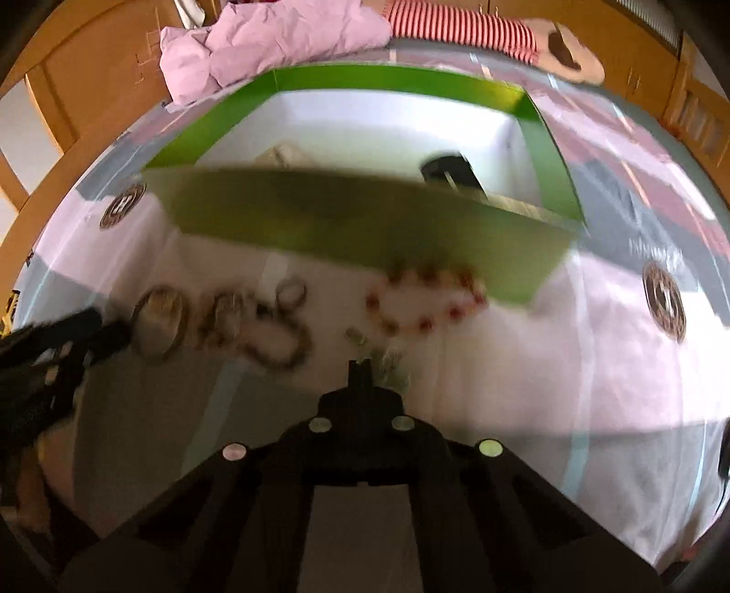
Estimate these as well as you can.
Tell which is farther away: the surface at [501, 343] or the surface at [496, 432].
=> The surface at [501, 343], it's more distant.
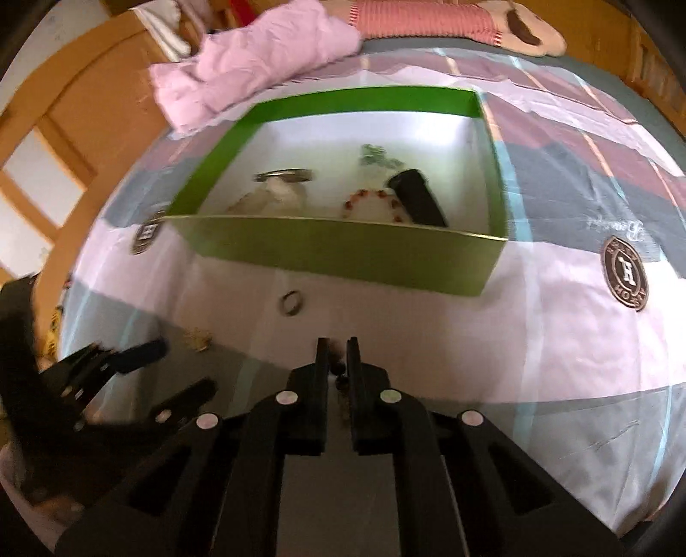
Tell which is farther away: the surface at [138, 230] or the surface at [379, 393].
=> The surface at [138, 230], it's more distant.
